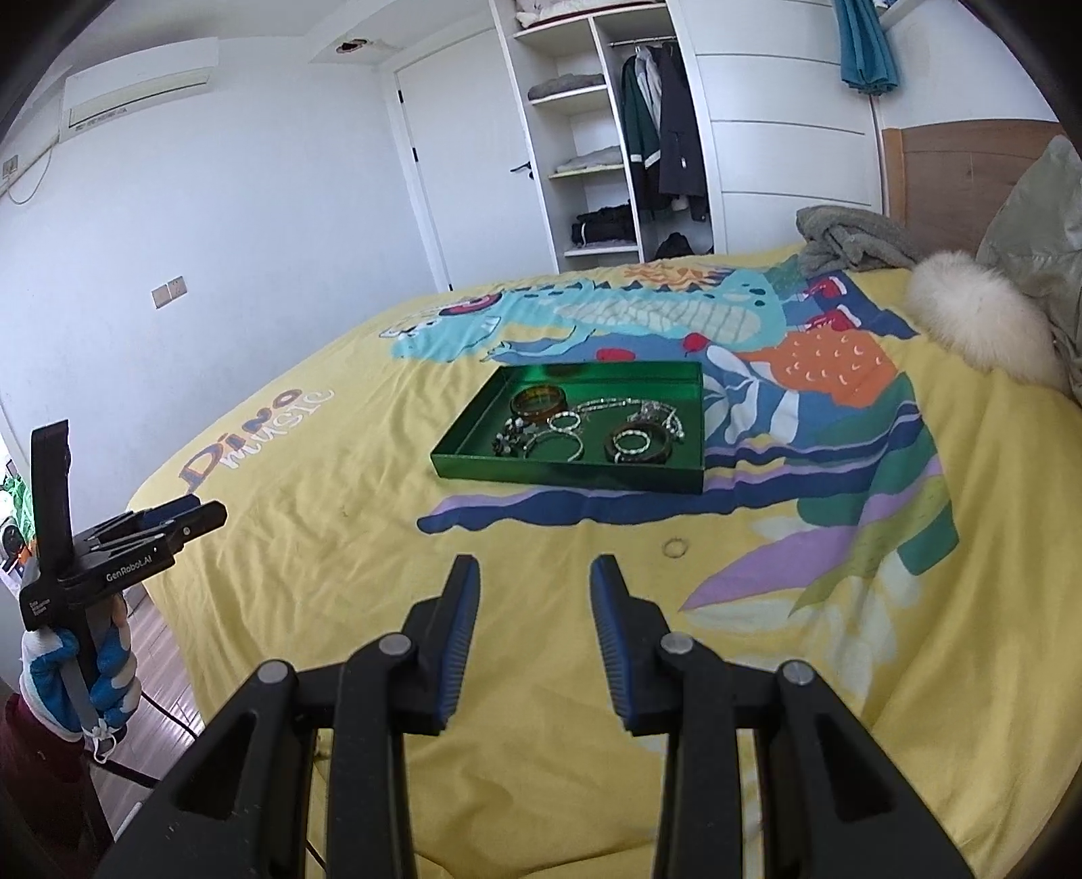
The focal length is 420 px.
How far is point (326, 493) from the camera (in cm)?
50.3
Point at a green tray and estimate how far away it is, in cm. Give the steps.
Location: (490, 413)
Endpoints: (452, 424), (703, 427)
Size in the image = √((703 - 452)² + (427 - 424)²) = 251 px
True size ≈ 31.1 cm
Distance = focal length × true size / size in the image = 420 × 31.1 / 251 = 52.0 cm
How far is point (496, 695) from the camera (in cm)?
26.2
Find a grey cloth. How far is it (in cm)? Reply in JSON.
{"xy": [847, 239], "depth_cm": 58.1}
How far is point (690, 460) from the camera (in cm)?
41.6
